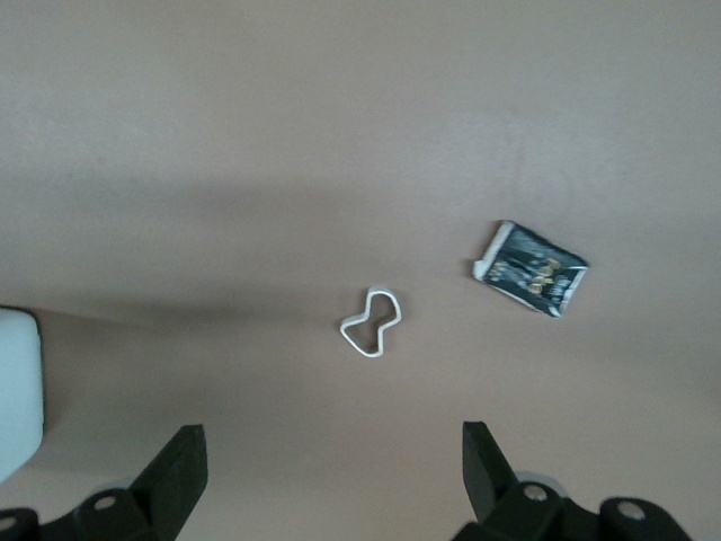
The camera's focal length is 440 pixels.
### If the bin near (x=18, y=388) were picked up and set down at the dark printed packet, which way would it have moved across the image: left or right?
right

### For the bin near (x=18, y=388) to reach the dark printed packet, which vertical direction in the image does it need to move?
up

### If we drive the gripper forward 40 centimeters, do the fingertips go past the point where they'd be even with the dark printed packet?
yes

